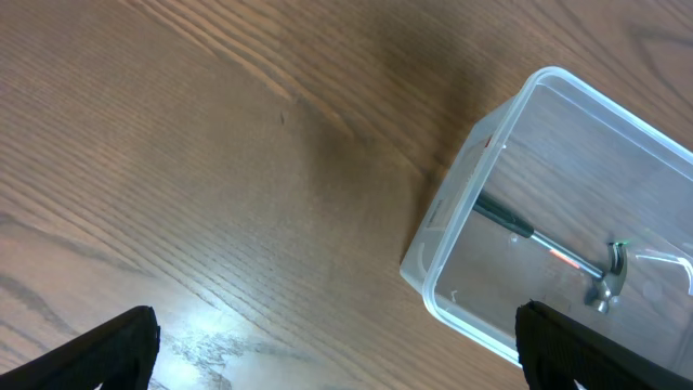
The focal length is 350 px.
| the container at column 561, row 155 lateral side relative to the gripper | Right. |
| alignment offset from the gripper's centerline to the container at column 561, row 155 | Right 20.7 cm; down 4.3 cm. |
